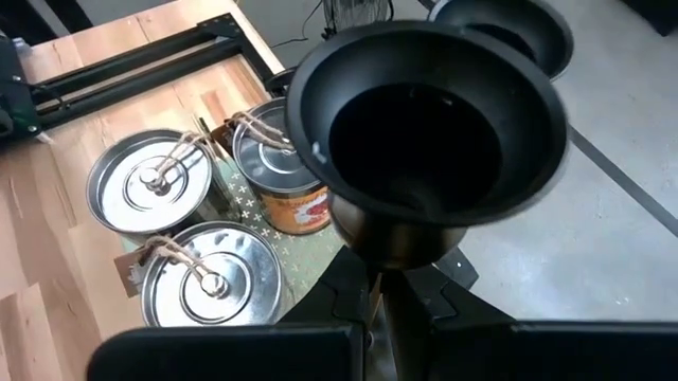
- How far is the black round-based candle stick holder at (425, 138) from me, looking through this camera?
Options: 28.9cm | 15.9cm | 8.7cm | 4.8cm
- 8.7cm
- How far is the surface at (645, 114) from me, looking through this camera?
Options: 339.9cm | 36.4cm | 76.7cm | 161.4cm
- 161.4cm
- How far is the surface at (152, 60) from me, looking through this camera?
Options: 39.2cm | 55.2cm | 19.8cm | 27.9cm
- 55.2cm
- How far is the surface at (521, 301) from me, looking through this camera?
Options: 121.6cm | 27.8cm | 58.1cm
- 121.6cm
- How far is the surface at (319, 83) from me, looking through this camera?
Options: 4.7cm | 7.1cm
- 7.1cm
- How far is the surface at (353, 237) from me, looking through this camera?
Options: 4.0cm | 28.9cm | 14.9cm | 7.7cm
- 7.7cm
